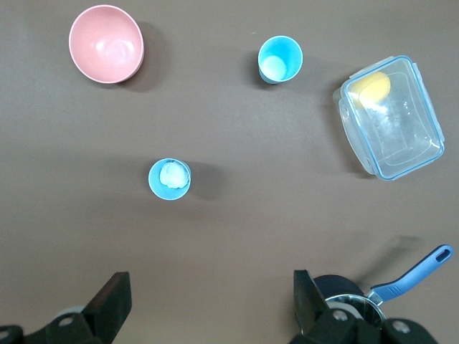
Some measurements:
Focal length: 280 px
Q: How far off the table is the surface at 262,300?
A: 0.0 centimeters
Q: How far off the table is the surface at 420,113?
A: 5.5 centimeters
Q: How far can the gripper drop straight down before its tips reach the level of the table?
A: 42.3 centimeters
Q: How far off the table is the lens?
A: 57.7 centimeters
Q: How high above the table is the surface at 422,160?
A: 5.9 centimeters
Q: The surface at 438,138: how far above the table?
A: 6.4 centimeters
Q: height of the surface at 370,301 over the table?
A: 8.9 centimeters
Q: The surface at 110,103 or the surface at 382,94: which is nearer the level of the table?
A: the surface at 110,103
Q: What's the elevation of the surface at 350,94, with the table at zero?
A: 6.4 centimeters
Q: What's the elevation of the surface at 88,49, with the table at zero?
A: 2.9 centimeters
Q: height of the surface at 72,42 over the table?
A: 5.3 centimeters
